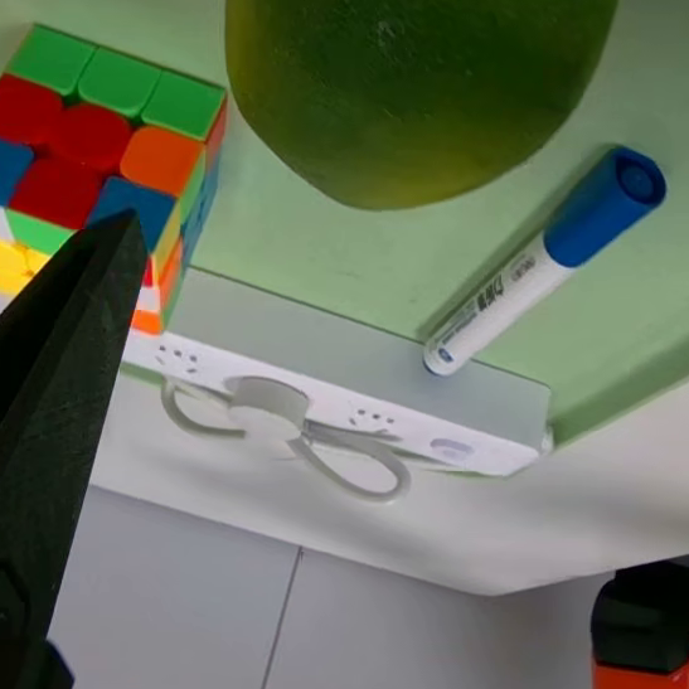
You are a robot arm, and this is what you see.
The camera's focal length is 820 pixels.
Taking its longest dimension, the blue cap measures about 40 millimeters.
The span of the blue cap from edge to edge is 17 millimeters.
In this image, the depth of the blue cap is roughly 208 millimeters.
